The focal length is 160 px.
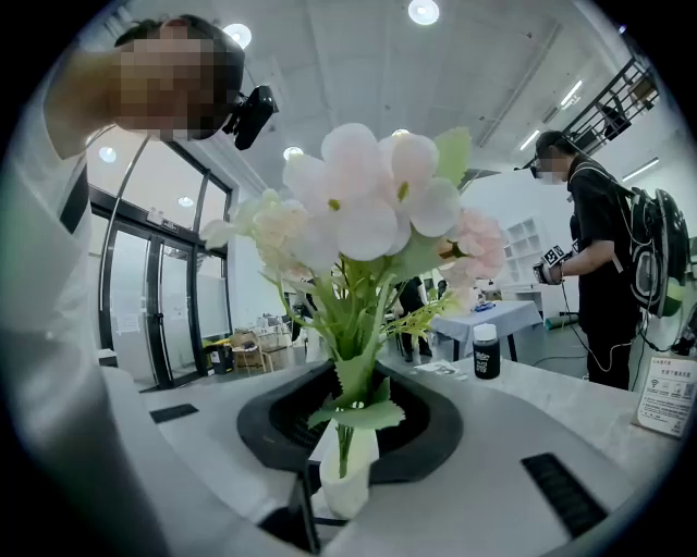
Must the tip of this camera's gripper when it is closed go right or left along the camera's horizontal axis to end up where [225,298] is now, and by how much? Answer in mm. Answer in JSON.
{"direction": "left", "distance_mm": 2995}

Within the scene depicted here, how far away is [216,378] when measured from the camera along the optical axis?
221.4 centimetres

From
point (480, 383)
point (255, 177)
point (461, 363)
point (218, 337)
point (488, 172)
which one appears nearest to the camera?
point (480, 383)

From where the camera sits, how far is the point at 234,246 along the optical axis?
3.43 m

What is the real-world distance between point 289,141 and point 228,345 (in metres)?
5.49

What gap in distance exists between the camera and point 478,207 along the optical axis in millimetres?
3410

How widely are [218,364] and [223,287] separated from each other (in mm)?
1768

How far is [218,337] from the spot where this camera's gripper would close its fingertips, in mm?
4219

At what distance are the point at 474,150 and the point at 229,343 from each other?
9587 millimetres

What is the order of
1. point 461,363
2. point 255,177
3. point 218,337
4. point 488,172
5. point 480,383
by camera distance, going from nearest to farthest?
1. point 480,383
2. point 461,363
3. point 218,337
4. point 255,177
5. point 488,172

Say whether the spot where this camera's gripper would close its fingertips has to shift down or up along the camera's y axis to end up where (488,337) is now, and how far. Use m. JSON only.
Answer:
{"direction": "down", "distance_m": 0.114}

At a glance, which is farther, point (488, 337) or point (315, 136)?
point (315, 136)

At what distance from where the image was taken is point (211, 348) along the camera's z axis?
2403 mm

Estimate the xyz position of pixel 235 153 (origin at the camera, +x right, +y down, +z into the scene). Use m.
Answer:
(-2.769, -3.008, 2.816)

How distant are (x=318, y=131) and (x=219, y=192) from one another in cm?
322.5

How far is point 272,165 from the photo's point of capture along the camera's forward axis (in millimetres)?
4383

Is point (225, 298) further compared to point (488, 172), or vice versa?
point (488, 172)

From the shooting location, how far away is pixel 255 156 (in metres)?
3.83

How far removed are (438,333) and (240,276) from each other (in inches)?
162.29

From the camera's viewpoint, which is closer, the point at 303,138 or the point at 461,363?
the point at 461,363

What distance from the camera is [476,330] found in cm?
42.7

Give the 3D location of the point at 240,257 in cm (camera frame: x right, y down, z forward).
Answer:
(-277.9, -58.4, 357.2)

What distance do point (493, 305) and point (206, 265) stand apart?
4.82 meters

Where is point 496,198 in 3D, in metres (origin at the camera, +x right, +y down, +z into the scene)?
(3.209, -1.855, 2.770)

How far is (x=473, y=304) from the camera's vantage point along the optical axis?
1223 mm

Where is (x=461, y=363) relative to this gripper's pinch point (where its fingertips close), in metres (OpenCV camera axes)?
(0.414, 0.260, 0.410)

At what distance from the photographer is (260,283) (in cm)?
428.6
